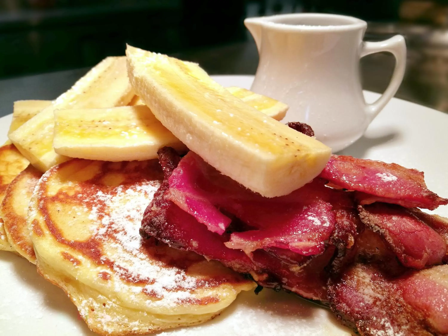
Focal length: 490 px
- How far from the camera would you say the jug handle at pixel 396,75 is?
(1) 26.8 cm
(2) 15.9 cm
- 1
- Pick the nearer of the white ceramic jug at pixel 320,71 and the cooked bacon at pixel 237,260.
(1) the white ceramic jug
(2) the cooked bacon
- 2
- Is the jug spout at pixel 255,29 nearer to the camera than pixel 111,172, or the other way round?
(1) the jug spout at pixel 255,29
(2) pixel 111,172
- 2
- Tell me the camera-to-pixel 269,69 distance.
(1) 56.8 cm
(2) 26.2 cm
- 2
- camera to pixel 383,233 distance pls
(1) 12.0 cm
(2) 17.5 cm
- 2
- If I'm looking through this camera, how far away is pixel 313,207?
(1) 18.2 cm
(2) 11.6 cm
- 1
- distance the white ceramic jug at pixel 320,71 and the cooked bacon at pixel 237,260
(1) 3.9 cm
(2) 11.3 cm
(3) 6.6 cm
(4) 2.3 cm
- 2
